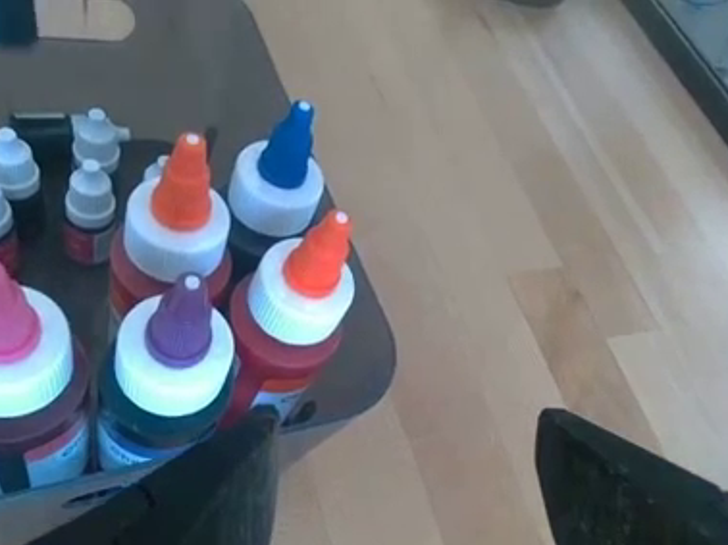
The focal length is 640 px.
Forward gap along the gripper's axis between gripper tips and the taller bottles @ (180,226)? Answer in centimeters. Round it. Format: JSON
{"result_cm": 6}
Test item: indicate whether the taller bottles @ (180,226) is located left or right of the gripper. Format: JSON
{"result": "left"}
